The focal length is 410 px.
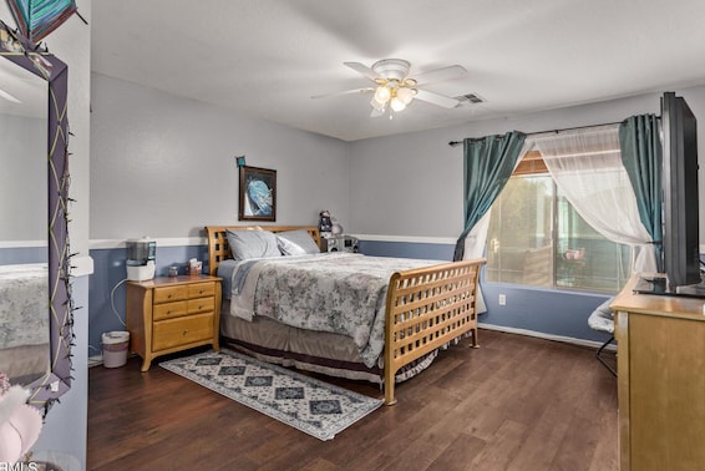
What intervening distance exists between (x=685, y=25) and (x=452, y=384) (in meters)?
2.72

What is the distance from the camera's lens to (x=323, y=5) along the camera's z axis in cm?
220

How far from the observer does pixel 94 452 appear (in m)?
2.06

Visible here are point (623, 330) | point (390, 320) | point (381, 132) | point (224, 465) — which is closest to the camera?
point (623, 330)

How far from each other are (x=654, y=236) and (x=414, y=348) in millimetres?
2407

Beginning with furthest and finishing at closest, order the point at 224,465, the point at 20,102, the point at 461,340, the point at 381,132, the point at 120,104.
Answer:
the point at 381,132
the point at 461,340
the point at 120,104
the point at 224,465
the point at 20,102

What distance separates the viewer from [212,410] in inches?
100

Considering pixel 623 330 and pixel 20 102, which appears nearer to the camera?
pixel 20 102

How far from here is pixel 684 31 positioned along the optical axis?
251 centimetres

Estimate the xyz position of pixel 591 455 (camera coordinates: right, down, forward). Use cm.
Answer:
(122, 112, 213)

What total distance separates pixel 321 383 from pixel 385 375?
0.54 metres

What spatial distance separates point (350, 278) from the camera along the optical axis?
9.90 feet

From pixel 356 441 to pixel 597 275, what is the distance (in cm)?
314

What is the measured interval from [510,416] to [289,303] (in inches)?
68.0

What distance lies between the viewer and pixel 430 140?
16.6 ft

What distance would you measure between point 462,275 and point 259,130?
275cm

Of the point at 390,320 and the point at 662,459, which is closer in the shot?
the point at 662,459

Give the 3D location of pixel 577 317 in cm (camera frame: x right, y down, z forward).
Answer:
(221, 80, 406)

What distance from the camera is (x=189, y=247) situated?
400cm

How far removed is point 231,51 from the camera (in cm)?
283

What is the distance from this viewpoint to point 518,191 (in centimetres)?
457

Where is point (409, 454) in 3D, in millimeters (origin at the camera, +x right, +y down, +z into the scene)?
(288, 1114, 2114)

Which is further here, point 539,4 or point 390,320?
point 390,320
